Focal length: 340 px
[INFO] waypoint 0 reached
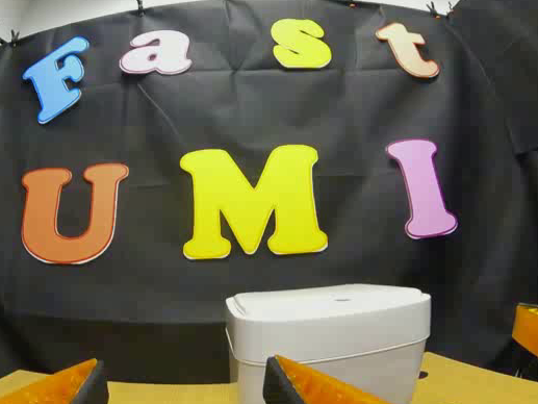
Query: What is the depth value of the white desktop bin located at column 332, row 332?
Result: 23.2 centimeters.
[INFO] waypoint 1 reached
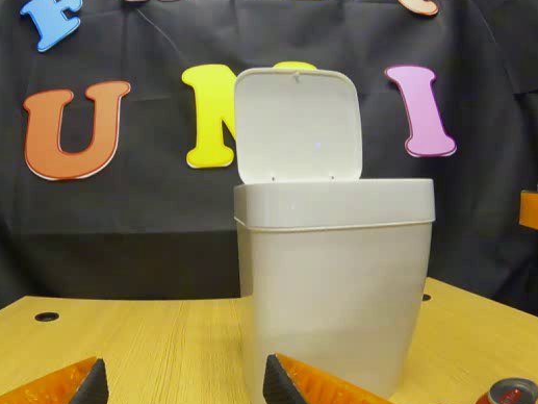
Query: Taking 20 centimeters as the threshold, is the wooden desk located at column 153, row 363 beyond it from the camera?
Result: Yep.
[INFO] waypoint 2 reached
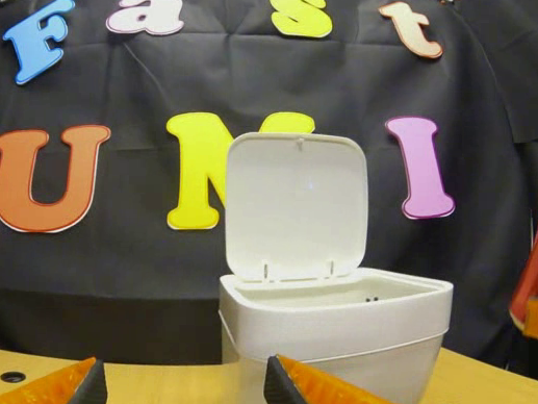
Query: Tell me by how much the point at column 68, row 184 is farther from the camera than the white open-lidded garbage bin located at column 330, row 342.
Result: 41.7 centimeters.
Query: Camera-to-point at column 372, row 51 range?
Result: 81.8 centimeters.
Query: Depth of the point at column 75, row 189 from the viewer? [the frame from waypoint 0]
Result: 69.2 centimeters.
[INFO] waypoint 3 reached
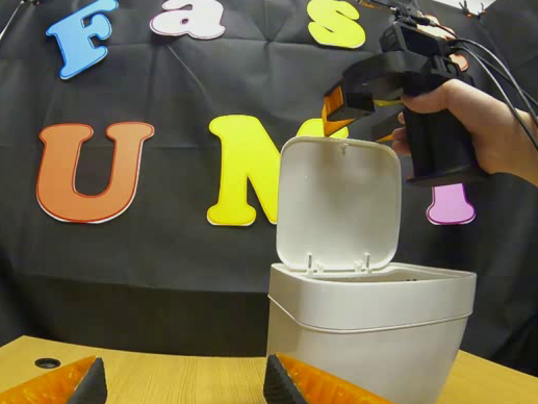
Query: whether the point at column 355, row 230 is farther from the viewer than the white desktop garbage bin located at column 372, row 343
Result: Yep.
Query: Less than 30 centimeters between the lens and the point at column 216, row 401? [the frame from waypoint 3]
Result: Nope.
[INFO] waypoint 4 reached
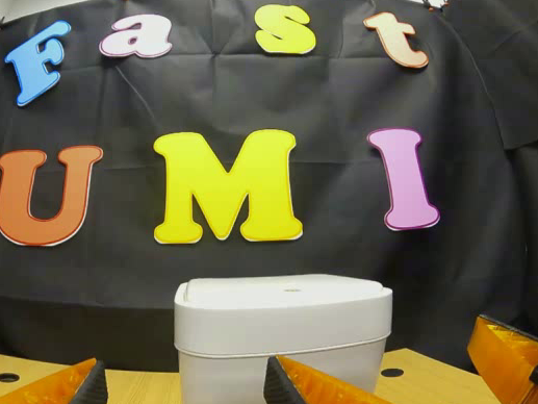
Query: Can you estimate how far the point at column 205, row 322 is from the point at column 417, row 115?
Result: 85.4 centimeters.
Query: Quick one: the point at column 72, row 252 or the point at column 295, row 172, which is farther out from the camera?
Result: The point at column 295, row 172.
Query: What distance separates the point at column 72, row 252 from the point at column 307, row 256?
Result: 51.3 centimeters.
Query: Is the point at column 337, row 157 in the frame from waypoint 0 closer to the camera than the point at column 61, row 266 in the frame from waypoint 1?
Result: Nope.
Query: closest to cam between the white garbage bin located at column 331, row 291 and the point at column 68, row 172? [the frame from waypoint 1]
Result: The white garbage bin located at column 331, row 291.
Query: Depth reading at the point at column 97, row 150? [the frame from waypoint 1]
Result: 67.6 centimeters.
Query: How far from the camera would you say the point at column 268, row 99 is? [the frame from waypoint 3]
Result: 77.3 centimeters.
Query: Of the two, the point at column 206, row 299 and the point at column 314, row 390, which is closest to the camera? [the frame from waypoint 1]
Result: The point at column 314, row 390.
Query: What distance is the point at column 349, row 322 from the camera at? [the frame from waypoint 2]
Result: 19.2 centimeters.
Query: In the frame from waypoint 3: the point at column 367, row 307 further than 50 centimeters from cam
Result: Nope.
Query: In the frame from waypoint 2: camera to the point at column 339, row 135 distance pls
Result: 74.9 centimeters.
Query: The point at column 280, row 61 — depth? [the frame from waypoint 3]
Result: 80.0 centimeters.
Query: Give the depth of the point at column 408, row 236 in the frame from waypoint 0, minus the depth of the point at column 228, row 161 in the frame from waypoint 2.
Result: 38.8 centimeters.
